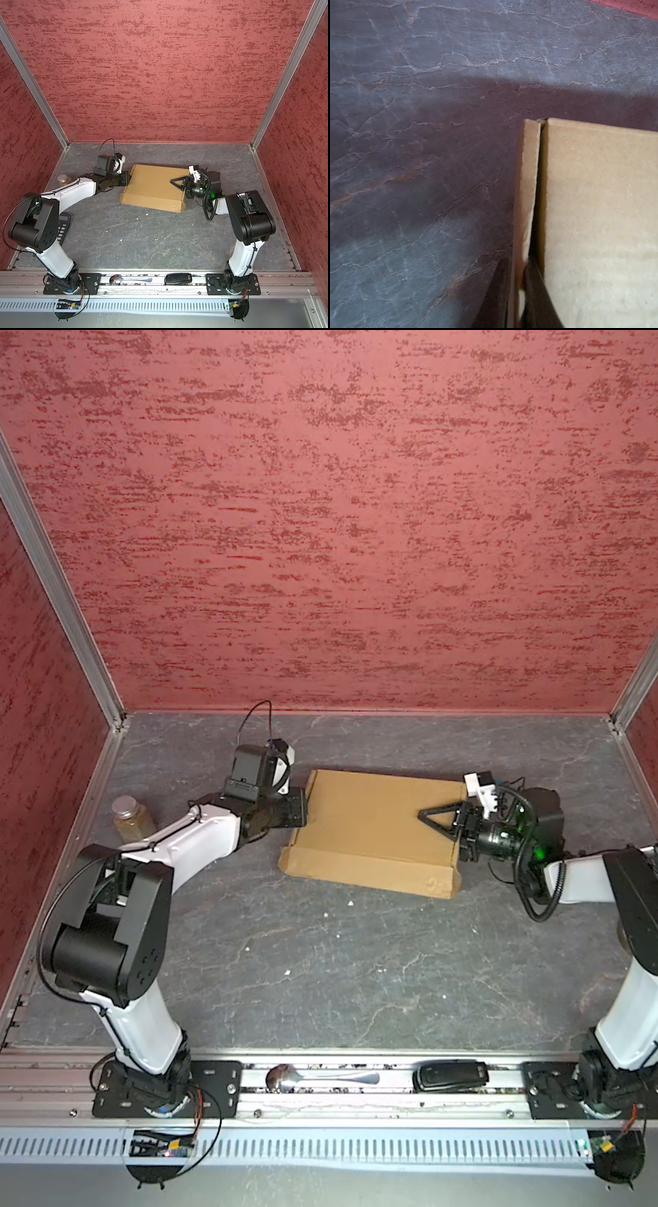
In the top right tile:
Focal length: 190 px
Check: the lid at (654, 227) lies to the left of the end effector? No.
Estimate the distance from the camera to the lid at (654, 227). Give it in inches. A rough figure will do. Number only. 4
